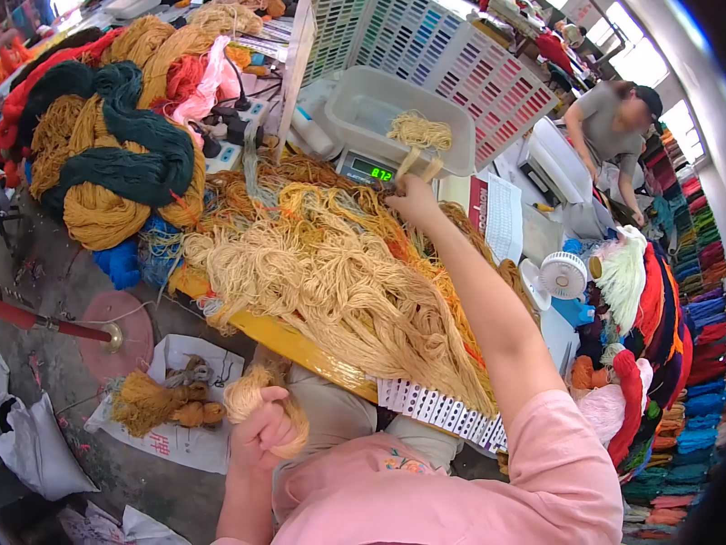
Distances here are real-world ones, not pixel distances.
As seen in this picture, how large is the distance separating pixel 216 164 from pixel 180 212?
0.147m

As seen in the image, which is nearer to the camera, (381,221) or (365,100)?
(381,221)

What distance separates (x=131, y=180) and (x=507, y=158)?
88.6cm

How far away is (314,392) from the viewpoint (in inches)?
19.81

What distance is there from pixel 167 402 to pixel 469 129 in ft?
3.730

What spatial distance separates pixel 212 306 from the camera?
0.394m

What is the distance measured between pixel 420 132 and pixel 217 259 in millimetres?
453

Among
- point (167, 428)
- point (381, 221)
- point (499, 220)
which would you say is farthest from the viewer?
point (167, 428)

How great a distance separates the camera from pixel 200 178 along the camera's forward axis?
1.154 ft

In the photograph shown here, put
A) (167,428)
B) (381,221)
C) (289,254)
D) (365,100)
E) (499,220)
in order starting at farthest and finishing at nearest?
(167,428)
(499,220)
(365,100)
(381,221)
(289,254)

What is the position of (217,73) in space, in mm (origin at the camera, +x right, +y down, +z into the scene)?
(-275, -401, 399)

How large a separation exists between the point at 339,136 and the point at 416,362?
0.425 metres

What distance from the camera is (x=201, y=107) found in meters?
0.390

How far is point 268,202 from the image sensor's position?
1.474 feet

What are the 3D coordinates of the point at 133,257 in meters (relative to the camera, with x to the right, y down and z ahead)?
(-0.375, -0.026, 0.351)

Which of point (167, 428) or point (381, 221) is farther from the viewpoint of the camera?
point (167, 428)

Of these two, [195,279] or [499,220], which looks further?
[499,220]

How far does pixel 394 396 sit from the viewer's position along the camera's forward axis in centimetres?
45.4

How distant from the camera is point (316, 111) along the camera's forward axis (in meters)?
0.575

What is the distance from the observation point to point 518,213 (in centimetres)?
59.4

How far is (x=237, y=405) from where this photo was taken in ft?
0.868

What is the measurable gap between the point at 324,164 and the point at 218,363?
76.1cm

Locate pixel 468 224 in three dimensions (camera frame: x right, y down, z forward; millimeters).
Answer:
(227, -101, 565)
